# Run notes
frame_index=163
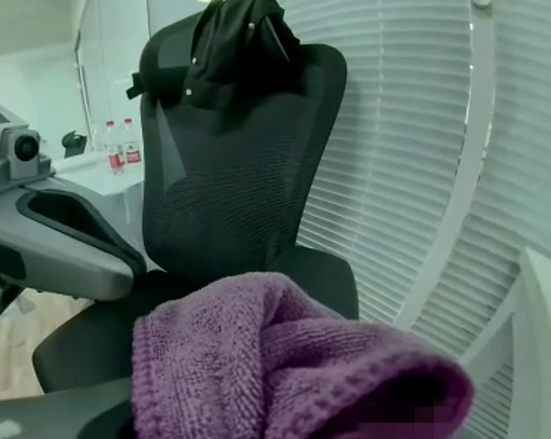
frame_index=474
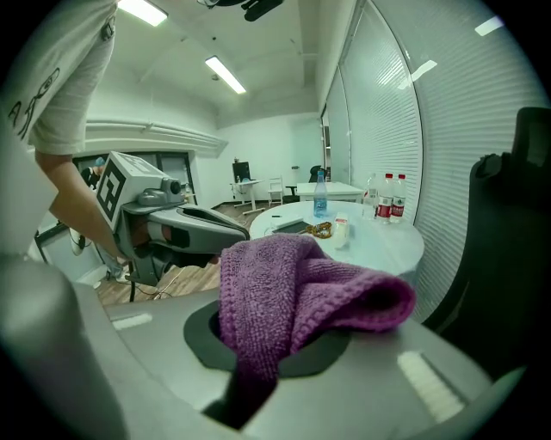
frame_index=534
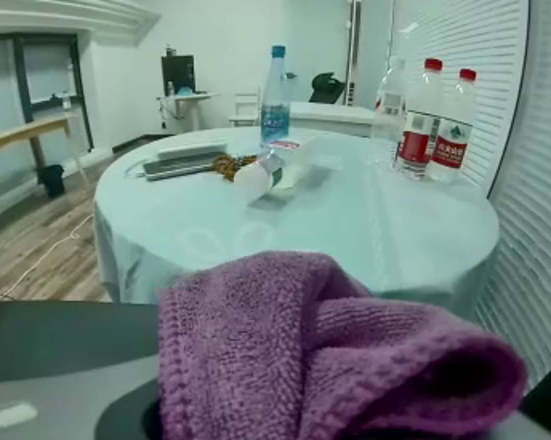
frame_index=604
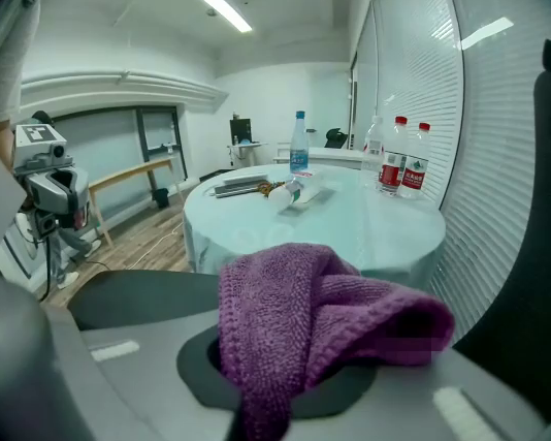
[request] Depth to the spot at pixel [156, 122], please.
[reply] 256.8 cm.
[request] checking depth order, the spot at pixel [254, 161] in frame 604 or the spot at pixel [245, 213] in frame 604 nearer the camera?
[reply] The spot at pixel [245, 213] in frame 604.
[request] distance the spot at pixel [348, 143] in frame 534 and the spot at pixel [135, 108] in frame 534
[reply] 432.2 cm.
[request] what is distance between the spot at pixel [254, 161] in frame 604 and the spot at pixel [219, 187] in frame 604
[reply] 336.0 cm.
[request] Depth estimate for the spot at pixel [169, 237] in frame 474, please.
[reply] 11.3 cm.
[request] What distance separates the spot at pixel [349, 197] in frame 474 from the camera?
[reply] 103.4 cm.
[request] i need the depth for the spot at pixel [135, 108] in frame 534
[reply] 362.3 cm.
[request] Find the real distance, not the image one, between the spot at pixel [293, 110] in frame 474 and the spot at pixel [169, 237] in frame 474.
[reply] 421.9 cm.
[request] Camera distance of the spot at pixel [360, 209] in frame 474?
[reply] 72.0 cm.
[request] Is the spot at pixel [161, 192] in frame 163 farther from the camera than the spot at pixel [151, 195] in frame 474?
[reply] Yes.
